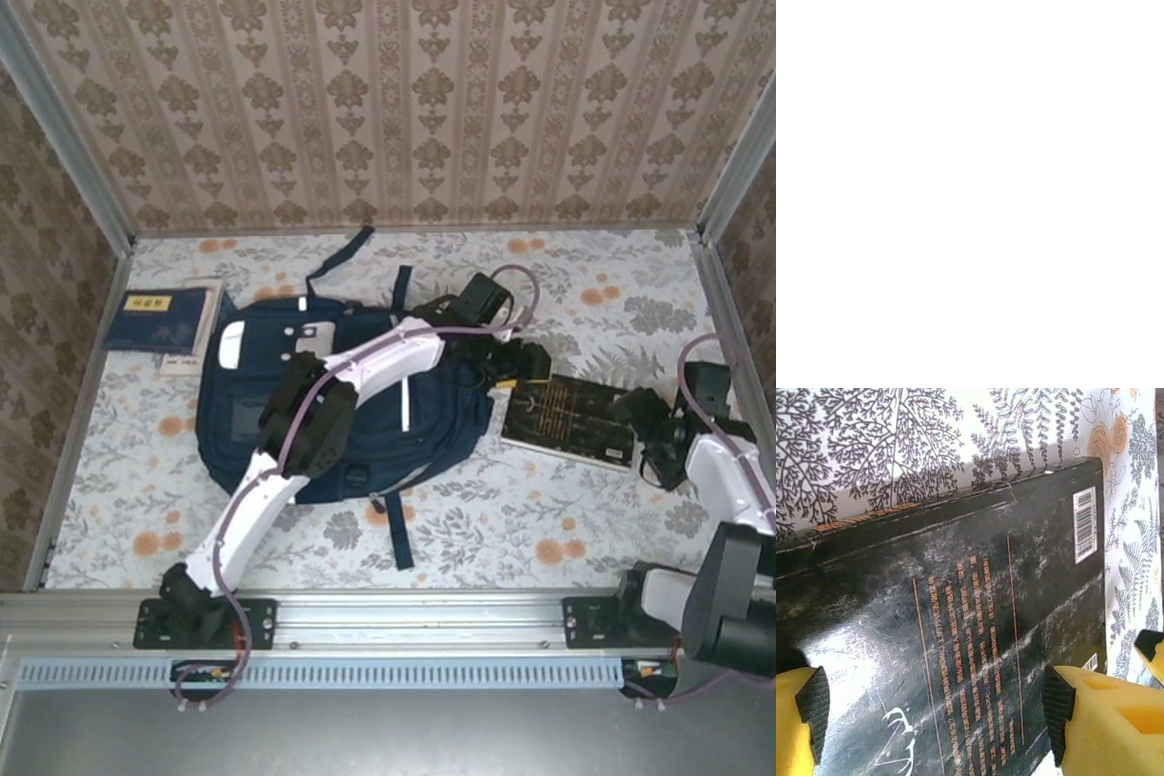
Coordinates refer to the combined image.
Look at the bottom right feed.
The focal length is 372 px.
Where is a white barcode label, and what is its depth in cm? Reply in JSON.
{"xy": [1084, 523], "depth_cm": 20.4}
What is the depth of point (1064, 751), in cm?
8.1
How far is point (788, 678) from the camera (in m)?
0.082
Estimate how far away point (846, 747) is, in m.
0.104
